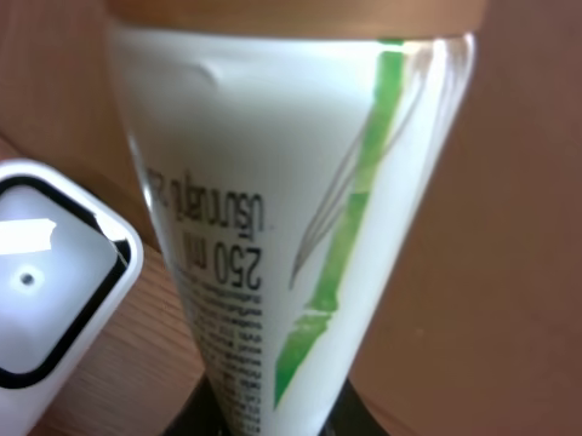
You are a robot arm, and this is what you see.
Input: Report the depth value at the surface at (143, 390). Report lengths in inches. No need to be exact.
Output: ~10 inches.
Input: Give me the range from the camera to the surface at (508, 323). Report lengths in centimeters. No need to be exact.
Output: ~28 centimeters.
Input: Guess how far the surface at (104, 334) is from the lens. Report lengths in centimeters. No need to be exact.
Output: ~26 centimeters.
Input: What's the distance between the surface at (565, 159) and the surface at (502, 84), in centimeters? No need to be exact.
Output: ~5 centimeters.
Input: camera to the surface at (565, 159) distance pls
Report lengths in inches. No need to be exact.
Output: ~8 inches.
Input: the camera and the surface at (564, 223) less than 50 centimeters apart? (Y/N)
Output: Y.
